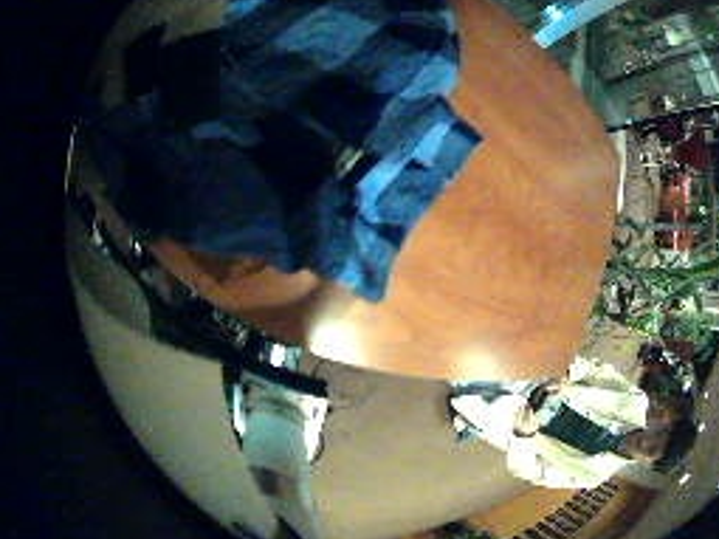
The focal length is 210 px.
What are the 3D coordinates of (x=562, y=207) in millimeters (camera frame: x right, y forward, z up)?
(321, 224, 85)

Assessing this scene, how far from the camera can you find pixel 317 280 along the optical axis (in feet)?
0.741

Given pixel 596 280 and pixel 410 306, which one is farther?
pixel 596 280

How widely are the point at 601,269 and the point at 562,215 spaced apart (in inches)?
8.89

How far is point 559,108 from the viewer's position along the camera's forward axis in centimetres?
17.9

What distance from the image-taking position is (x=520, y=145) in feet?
0.647

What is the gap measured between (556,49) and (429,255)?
1837 mm

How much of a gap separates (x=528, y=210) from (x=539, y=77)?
10.09 inches

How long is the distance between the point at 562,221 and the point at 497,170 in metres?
0.166

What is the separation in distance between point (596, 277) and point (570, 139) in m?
0.312

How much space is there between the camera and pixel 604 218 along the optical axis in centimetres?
23.8

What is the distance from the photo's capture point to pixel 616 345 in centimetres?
125.2

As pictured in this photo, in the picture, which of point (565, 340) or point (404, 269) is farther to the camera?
point (565, 340)

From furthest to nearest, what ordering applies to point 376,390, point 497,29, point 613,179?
point 376,390 → point 613,179 → point 497,29

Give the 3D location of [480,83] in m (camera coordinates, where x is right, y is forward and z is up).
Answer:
(0.141, 0.174, 0.244)

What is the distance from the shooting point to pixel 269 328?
0.770 feet

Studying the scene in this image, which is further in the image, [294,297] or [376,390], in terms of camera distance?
[376,390]

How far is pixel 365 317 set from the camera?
23.8 centimetres

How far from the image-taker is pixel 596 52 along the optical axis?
0.285 m

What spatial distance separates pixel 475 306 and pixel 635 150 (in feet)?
10.852

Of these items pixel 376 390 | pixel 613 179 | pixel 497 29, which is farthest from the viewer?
pixel 376 390

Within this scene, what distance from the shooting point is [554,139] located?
0.194 metres

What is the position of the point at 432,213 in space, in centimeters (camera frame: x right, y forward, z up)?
(7.7, 21.5, 6.0)
